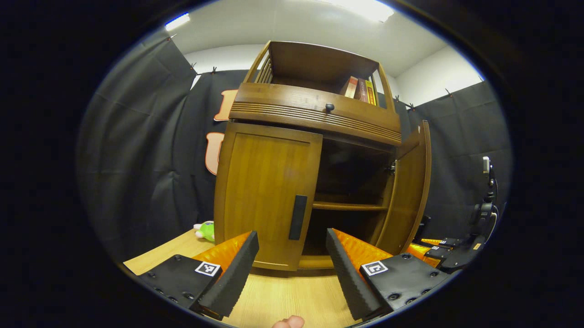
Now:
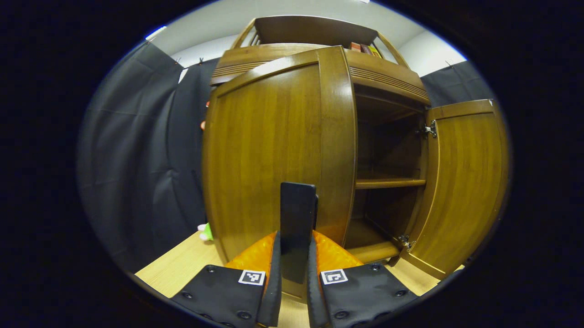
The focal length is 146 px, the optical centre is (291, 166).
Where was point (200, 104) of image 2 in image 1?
[208, 114]
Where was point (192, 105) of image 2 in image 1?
[200, 114]
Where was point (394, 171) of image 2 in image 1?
[365, 197]
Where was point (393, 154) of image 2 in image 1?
[367, 183]
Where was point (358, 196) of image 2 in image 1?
[334, 215]
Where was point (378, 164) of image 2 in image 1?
[354, 189]
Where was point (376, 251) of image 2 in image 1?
hidden
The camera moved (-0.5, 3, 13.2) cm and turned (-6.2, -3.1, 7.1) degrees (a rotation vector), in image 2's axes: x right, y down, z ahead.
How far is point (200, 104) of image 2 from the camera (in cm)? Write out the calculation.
Same point in image 1: (208, 114)
Lens distortion: too large to triangulate
Depth ≈ 89.9 cm
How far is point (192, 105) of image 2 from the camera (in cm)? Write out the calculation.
Same point in image 1: (200, 114)
Lens distortion: too large to triangulate
Depth ≈ 85.8 cm
